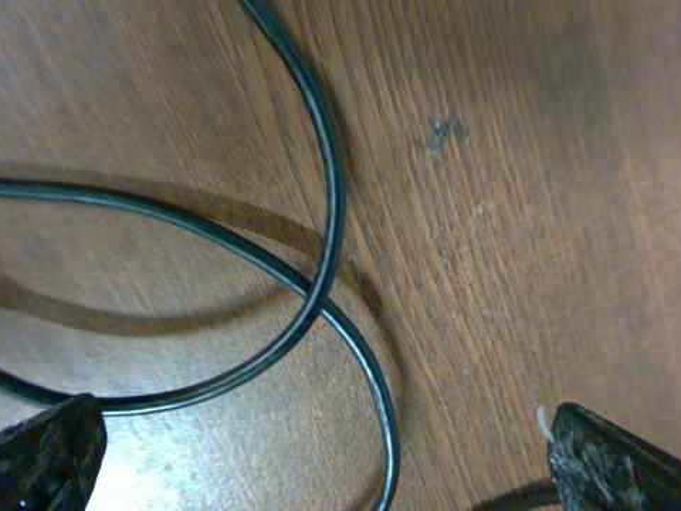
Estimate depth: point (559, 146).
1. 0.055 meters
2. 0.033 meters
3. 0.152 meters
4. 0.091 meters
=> 3
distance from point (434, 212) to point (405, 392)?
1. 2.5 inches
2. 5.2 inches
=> 1
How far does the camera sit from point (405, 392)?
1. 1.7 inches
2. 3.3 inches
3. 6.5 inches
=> 3
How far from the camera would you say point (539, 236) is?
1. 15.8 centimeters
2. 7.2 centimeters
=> 1
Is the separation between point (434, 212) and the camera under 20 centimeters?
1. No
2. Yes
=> 2
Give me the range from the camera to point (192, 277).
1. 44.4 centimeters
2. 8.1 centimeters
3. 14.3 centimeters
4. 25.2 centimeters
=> 3
